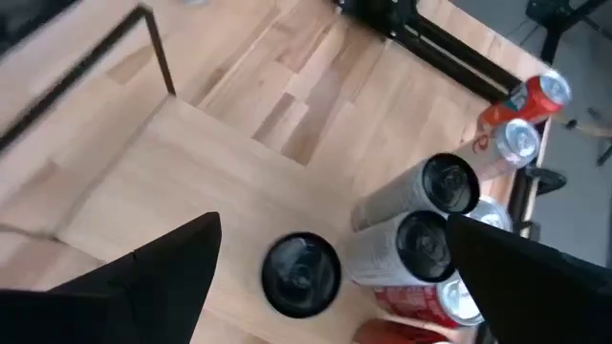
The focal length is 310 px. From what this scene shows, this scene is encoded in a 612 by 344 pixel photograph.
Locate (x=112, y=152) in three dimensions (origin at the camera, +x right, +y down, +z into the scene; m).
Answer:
(-0.251, -0.025, 0.386)

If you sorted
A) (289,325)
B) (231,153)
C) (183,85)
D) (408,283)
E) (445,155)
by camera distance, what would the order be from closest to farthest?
(408,283)
(445,155)
(289,325)
(231,153)
(183,85)

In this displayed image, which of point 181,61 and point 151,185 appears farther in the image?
point 181,61

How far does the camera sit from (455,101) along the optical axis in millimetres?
562

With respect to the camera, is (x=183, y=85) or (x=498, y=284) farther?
(x=183, y=85)

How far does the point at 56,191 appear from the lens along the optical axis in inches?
14.06

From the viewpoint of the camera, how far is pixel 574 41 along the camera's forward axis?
2189 mm

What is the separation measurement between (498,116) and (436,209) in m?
0.361

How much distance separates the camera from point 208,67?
46.0cm

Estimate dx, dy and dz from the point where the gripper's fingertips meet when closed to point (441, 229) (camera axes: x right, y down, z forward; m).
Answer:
(0.090, 0.026, 0.131)

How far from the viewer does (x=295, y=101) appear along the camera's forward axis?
47.8cm

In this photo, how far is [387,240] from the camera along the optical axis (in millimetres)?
235

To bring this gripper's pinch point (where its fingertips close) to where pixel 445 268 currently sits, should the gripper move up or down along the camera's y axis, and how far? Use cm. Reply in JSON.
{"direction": "down", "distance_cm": 5.3}

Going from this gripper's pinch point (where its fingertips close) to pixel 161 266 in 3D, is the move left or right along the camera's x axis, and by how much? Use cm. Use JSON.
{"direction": "left", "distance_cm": 4.5}

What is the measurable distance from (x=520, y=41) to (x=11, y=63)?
8.297 feet

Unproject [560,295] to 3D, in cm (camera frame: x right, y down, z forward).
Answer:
(5.2, 2.6, 6.4)

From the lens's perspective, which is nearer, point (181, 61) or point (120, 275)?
point (120, 275)

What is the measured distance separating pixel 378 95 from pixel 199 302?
48.6 centimetres

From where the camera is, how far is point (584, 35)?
2.242m

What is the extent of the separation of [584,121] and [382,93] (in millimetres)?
2130

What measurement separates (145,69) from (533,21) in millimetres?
2648

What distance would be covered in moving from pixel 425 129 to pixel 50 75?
54.8 centimetres

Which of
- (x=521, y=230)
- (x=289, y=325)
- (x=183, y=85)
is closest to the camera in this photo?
(x=521, y=230)

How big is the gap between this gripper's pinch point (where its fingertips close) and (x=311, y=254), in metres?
0.265

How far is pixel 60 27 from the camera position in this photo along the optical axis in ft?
1.388

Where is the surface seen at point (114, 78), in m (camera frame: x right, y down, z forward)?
(-0.269, -0.127, 0.418)

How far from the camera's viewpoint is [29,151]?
36.3 centimetres
